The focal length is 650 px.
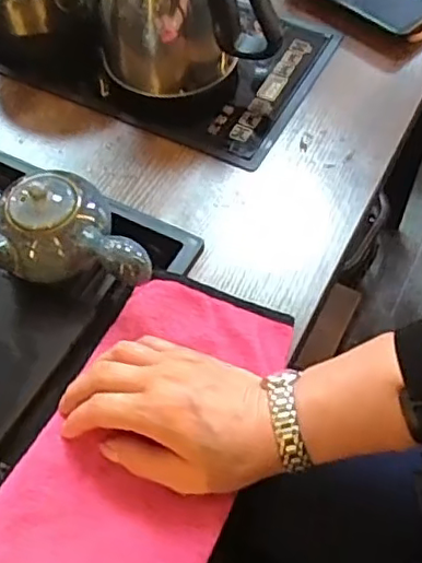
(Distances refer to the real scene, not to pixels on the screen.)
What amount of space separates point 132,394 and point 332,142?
0.317 m

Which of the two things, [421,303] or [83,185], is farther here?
[421,303]

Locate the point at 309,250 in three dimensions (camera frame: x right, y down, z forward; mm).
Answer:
(84, -27, 557)

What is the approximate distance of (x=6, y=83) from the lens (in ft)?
2.123

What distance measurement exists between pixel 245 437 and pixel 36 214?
0.731ft

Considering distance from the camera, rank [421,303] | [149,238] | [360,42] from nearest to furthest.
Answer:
1. [149,238]
2. [360,42]
3. [421,303]

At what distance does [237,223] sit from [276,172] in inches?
2.44

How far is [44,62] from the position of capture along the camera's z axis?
706 mm

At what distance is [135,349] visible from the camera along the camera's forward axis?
1.458ft

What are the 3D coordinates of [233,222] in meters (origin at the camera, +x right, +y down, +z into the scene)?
(0.019, -0.052, 0.563)

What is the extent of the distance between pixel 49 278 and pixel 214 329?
0.137 m

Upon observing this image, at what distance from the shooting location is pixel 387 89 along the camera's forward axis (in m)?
0.638

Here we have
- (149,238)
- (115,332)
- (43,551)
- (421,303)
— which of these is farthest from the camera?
(421,303)

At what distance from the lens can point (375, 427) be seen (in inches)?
15.69

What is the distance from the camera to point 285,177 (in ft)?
1.894

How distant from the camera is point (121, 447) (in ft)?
1.440

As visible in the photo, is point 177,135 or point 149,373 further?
point 177,135

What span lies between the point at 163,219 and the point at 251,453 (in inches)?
8.94

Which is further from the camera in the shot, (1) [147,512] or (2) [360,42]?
(2) [360,42]

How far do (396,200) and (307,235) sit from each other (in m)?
0.627

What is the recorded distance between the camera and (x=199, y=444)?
0.405m

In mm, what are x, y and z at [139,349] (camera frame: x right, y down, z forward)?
(-48, 44, 444)

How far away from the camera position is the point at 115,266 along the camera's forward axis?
46.8 cm
